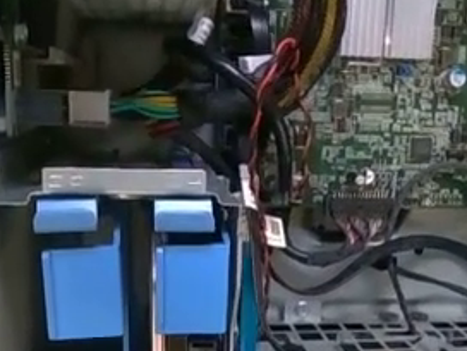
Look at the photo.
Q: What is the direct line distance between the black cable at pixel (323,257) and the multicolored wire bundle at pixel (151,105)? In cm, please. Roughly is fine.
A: 13 cm
